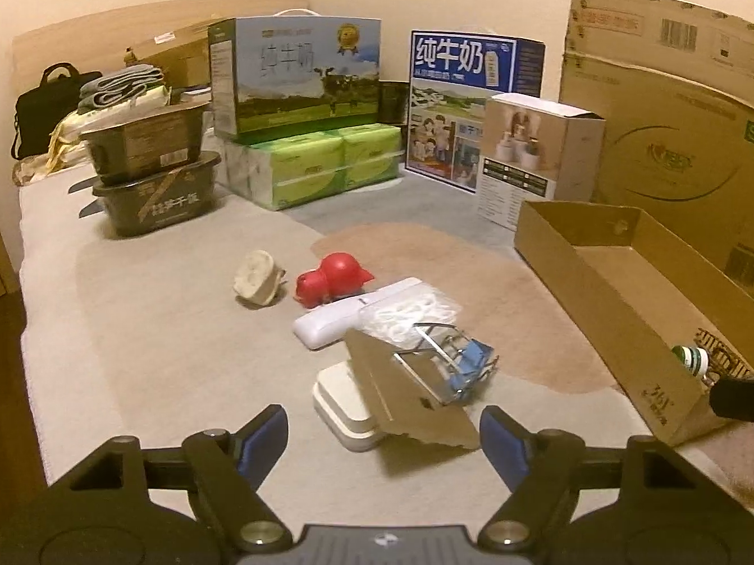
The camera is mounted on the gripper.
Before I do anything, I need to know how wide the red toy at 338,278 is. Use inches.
1.5 inches or so.
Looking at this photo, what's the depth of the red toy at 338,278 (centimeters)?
Estimated at 38.7 centimeters.
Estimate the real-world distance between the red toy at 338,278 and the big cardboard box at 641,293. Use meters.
Somewhere around 0.360 meters.
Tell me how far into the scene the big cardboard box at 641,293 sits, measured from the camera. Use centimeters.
Maybe 44.2 centimeters.
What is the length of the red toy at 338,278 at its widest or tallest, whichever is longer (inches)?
About 2.6 inches, I think.
